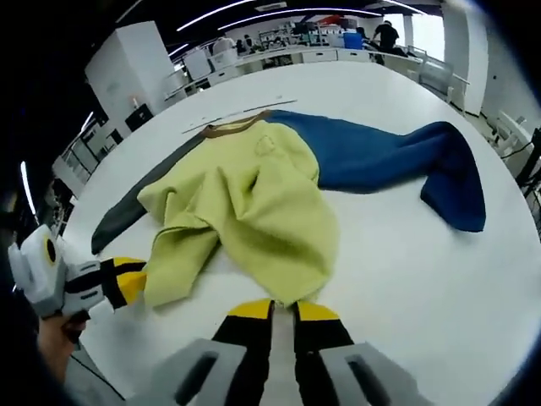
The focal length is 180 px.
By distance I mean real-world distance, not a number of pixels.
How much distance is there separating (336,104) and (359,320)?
342 millimetres

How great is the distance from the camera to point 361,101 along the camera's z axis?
27.6 cm

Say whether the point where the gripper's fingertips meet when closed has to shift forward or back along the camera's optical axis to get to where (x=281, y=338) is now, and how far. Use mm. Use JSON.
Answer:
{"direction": "back", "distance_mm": 21}

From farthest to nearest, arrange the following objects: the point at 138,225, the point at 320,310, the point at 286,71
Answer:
the point at 286,71
the point at 138,225
the point at 320,310

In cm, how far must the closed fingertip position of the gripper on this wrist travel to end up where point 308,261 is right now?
2.4

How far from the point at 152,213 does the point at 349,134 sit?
28.7cm

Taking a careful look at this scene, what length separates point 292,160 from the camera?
19.7 centimetres

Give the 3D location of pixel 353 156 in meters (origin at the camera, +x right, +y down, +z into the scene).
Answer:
(0.085, -0.070, 0.184)

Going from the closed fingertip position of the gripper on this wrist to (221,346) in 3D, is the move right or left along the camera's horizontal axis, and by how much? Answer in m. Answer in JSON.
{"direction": "left", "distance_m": 0.035}

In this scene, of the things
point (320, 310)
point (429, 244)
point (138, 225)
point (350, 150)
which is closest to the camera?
point (320, 310)

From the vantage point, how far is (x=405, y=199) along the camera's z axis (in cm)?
14.4

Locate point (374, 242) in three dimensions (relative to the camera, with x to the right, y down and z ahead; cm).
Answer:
(7.7, 2.1, 13.1)

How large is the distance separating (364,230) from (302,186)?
0.212ft

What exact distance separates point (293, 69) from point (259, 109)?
17.80 inches

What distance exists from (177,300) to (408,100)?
0.545 meters

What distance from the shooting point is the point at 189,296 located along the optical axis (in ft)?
0.455

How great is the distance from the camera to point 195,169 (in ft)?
0.788

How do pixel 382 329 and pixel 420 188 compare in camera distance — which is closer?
pixel 382 329

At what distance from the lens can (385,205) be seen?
0.478 feet

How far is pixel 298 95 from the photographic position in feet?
1.115

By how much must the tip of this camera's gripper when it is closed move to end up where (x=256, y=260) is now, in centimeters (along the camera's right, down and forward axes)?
(-3.0, -2.1, 0.9)

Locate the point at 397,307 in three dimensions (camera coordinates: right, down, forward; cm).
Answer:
(8.6, 6.6, 9.7)

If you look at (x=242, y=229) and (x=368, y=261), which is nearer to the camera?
(x=368, y=261)

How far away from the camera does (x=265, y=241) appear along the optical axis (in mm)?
139

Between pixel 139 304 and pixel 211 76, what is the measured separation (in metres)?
2.373

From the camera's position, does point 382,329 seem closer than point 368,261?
Yes

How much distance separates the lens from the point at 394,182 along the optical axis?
158mm
